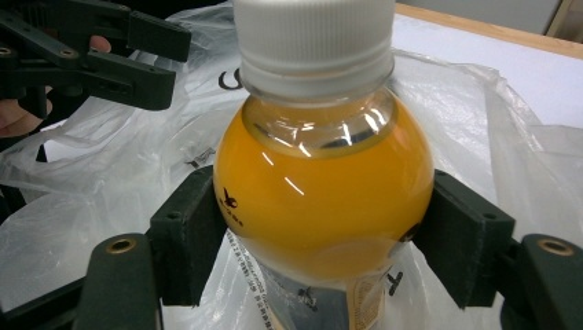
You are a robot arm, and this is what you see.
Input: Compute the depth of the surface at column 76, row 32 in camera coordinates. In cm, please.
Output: 18.8
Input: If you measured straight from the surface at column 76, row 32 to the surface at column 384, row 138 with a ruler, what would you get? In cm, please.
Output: 21.2
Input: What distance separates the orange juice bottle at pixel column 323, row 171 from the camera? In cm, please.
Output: 6.4
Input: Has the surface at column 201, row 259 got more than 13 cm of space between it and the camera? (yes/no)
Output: No
